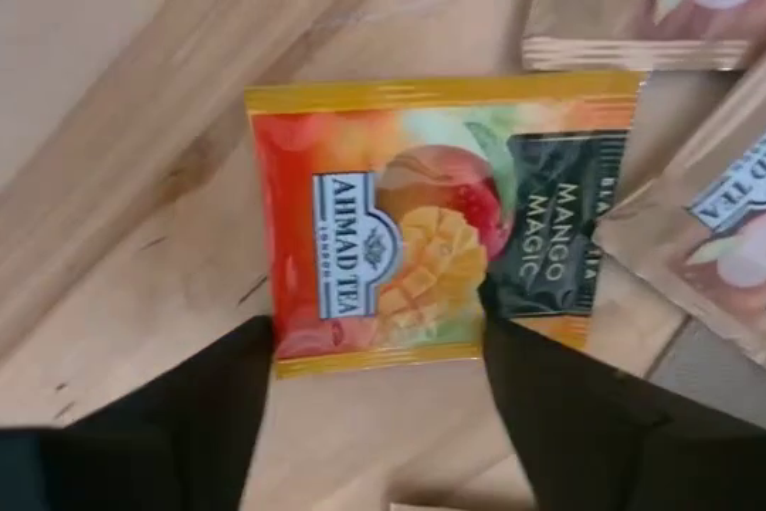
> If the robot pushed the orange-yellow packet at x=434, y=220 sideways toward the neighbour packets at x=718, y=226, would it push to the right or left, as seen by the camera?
right
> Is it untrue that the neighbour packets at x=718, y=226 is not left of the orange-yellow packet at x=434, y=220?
no
